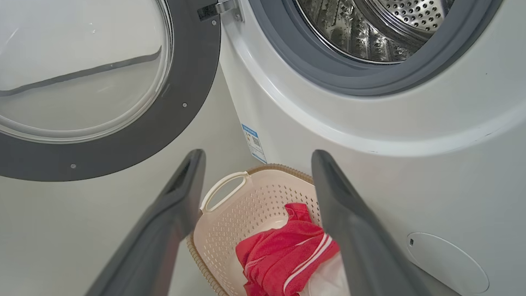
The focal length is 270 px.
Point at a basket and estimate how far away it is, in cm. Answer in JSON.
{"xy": [248, 213], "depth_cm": 50.2}
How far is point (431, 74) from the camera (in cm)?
24.9
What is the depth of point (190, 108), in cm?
47.4
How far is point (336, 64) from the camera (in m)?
0.37
